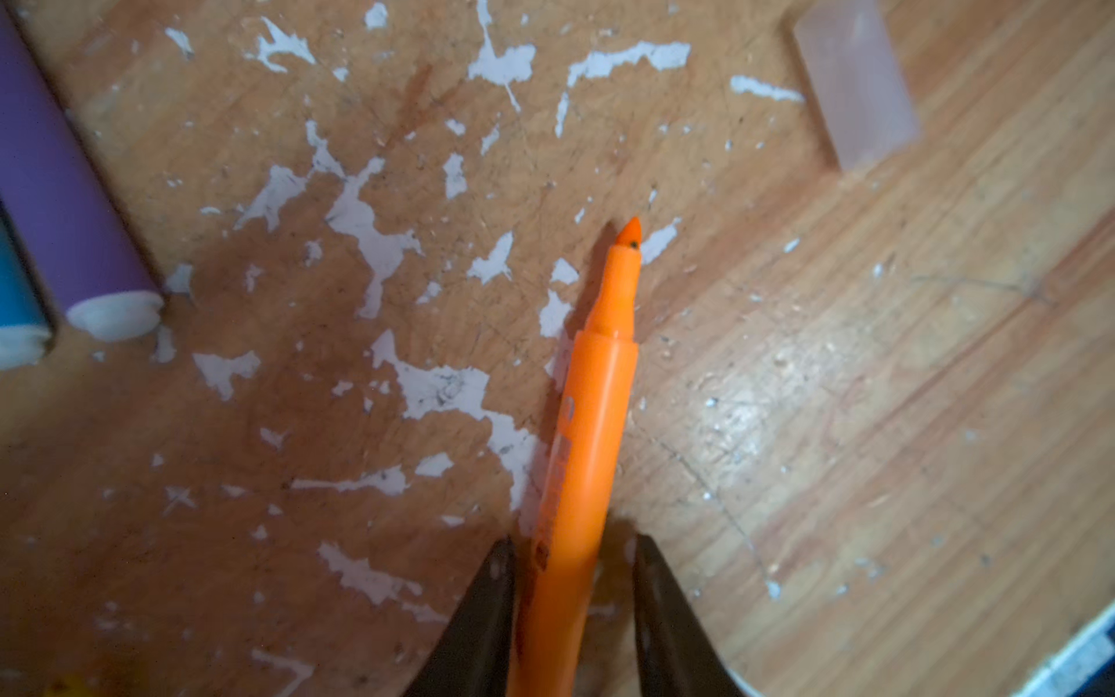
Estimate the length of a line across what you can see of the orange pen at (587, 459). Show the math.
Physical size ≈ 1.5 cm
Opposite edges: (550, 452), (615, 465)
Size in the image = sqrt((615 - 550)^2 + (465 - 452)^2) = 66 px
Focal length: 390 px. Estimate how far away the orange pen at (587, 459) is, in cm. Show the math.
Distance = focal length * physical size / size in the image = 390 * 1.5 / 66 = 8.9 cm
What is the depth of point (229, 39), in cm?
10.1
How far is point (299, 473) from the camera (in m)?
0.099
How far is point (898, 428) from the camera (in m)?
0.098
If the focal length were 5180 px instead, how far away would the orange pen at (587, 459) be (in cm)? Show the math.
Distance = focal length * physical size / size in the image = 5180 * 1.5 / 66 = 117.7 cm
